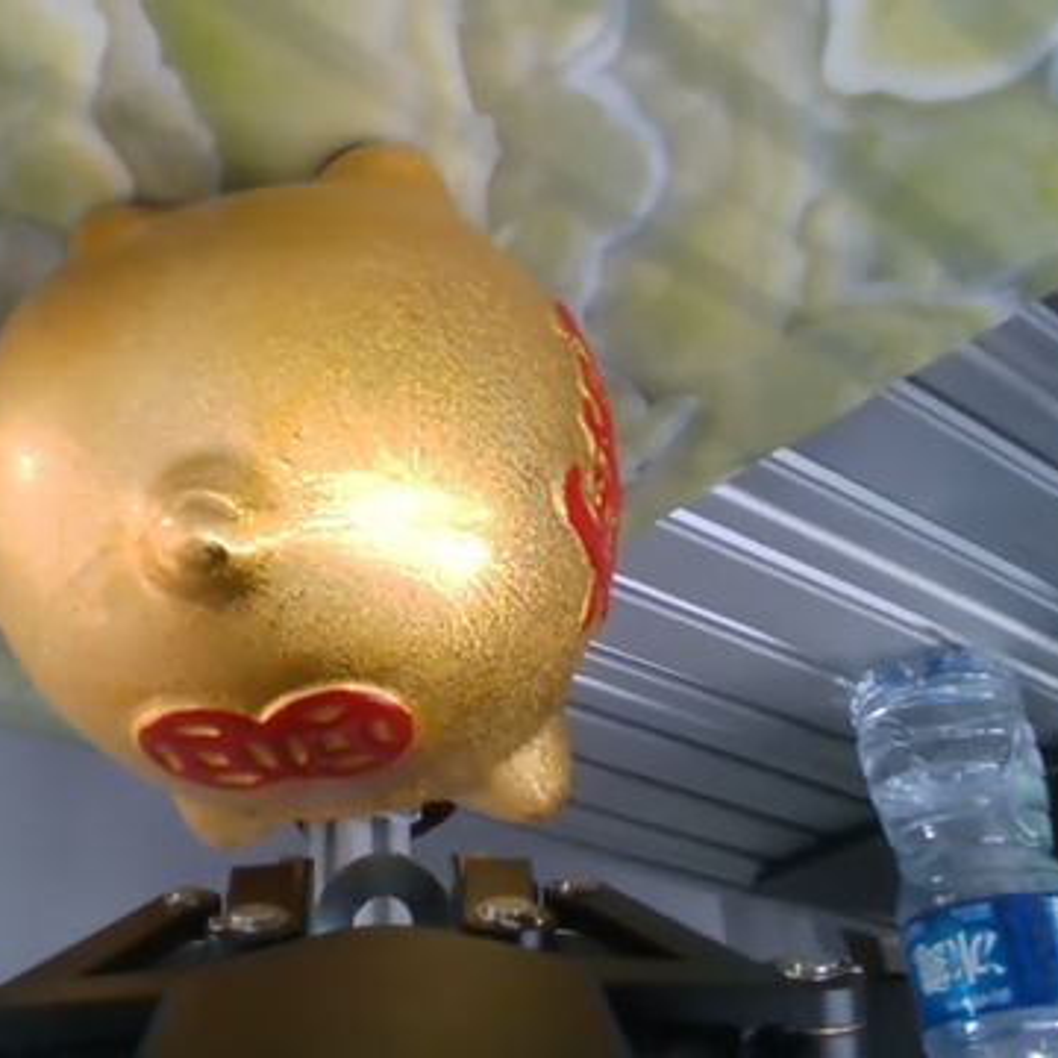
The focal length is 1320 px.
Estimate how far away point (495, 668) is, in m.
0.239
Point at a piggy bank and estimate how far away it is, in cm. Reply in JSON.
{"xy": [289, 471], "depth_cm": 21.3}
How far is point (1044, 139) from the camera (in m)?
0.280
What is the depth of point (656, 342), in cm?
33.3
